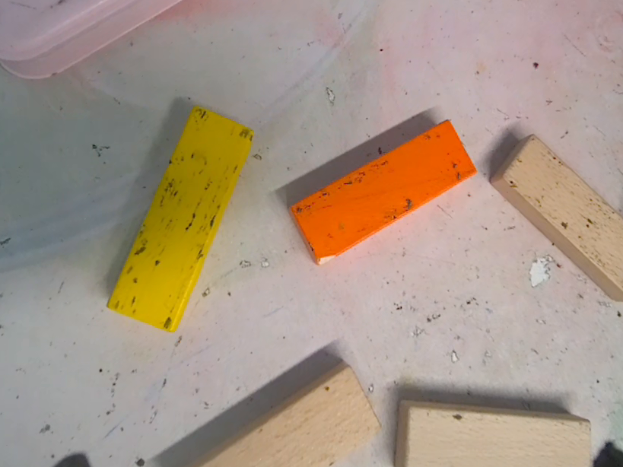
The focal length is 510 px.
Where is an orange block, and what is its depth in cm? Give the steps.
Position in the image: (370, 199)
Edges: (303, 237), (462, 147)
Size in pixels = sqrt((462 - 303)**2 + (237 - 147)**2) = 183 px
Real size ~ 8.6 cm
Distance = focal length * real size / size in pixels = 510 * 8.6 / 183 = 24.0 cm
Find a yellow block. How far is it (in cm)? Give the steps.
Position in the image: (187, 208)
Edges: (151, 206), (215, 233)
Size in pixels = sqrt((215 - 151)**2 + (233 - 206)**2) = 69 px
Real size ~ 2.9 cm
Distance = focal length * real size / size in pixels = 510 * 2.9 / 69 = 21.4 cm
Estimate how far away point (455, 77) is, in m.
0.270
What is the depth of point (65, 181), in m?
0.228
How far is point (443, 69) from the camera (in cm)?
26.9
